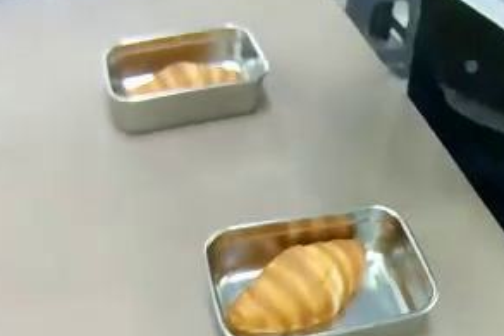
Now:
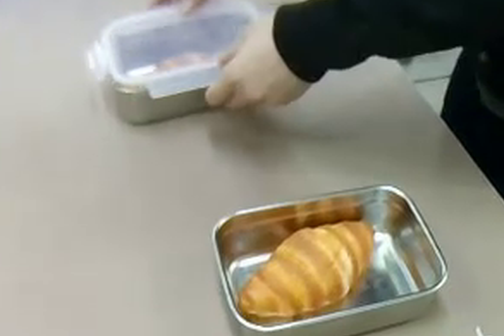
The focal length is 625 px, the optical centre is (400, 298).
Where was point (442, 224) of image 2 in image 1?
[434, 245]
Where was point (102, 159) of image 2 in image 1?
[97, 168]
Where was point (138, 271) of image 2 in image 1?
[129, 283]
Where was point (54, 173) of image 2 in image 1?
[48, 180]
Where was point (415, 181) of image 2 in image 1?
[408, 201]
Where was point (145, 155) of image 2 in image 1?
[140, 166]
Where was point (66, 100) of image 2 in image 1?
[63, 106]
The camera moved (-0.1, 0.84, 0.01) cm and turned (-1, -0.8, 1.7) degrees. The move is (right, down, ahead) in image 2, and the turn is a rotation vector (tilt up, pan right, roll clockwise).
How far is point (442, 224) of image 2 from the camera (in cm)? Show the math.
Match in image 1: (434, 245)
Lens distortion: small
Without the rotation = (434, 245) rotated by (1, 0.8, -1.7) degrees = (441, 233)
Parallax in y = 233 - 224 = 9 px, too small to triangulate
Estimated depth ≈ 63.4 cm
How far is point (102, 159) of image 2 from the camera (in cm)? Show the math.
Match in image 1: (97, 168)
Lens distortion: too large to triangulate
Estimated depth ≈ 61.4 cm
